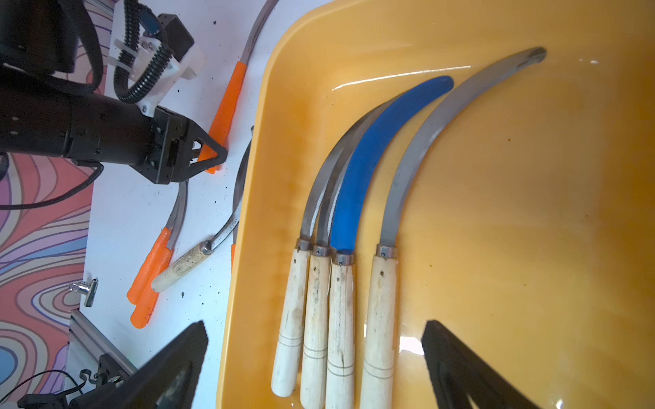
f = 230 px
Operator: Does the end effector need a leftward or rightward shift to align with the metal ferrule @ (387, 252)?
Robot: Right.
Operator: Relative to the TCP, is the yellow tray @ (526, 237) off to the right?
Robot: yes
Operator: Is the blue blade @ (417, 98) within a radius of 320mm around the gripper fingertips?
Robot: yes
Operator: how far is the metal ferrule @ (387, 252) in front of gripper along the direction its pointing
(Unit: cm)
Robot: 8.6cm more.
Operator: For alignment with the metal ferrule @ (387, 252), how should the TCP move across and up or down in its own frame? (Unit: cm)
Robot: Go 5.5cm right and 2.6cm down.
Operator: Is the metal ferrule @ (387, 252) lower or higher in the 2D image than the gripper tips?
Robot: The metal ferrule @ (387, 252) is higher in the 2D image.
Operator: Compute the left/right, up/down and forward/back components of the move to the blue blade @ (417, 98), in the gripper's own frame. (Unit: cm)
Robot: Move 8.2cm right, 7.7cm up and 14.7cm forward.
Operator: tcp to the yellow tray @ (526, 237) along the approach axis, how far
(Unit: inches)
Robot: The yellow tray @ (526, 237) is 2.7in ahead.
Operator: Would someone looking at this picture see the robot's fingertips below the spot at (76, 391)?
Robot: No.
